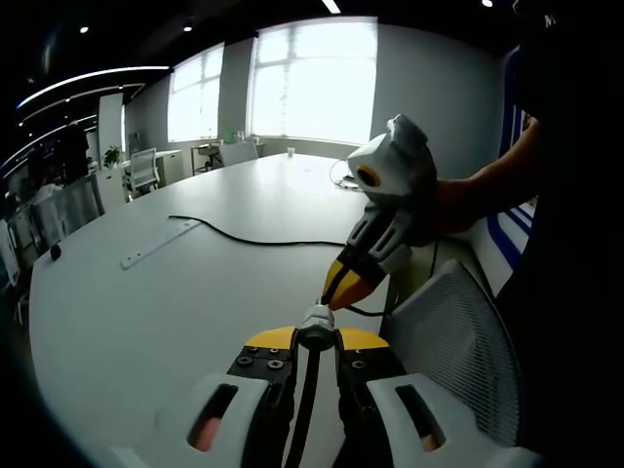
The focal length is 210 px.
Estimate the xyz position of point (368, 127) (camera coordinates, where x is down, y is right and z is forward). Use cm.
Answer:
(-133.5, 64.4, 221.5)

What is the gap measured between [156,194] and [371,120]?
222.8 centimetres

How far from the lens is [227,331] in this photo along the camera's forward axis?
0.288 meters

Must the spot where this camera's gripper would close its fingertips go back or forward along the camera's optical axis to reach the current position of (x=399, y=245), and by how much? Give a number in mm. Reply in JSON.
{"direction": "forward", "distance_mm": 62}

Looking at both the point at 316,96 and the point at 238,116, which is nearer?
the point at 316,96

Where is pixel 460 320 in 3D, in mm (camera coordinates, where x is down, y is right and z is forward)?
(101, 176, 189)

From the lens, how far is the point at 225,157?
145.0 cm

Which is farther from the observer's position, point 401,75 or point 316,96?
point 316,96

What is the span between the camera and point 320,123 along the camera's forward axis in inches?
94.95

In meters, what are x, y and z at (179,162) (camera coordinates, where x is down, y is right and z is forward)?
(-1.336, -2.442, 2.963)

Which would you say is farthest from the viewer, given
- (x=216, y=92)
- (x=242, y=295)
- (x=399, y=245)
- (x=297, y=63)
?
(x=216, y=92)

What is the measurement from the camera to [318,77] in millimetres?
2113

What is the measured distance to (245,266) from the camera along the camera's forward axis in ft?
1.425

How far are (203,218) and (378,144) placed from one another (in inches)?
24.60

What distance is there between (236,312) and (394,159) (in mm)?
330

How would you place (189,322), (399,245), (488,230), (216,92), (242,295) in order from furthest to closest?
(216,92), (488,230), (242,295), (189,322), (399,245)

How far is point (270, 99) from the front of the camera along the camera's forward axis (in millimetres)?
2482

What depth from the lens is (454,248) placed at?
2239 millimetres

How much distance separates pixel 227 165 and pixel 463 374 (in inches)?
67.08

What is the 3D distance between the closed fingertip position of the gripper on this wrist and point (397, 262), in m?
0.103

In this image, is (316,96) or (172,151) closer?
(316,96)

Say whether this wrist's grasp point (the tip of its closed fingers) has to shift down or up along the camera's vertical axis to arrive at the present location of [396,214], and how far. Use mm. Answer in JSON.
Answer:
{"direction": "up", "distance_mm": 80}

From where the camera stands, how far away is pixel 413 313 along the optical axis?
278 millimetres

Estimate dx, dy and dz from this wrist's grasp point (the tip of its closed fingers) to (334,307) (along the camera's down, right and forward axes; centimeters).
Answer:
(1.3, 1.6, 8.3)

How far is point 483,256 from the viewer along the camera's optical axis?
1.754 metres

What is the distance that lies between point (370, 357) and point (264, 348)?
0.049 m

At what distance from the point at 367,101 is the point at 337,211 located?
2.096 m
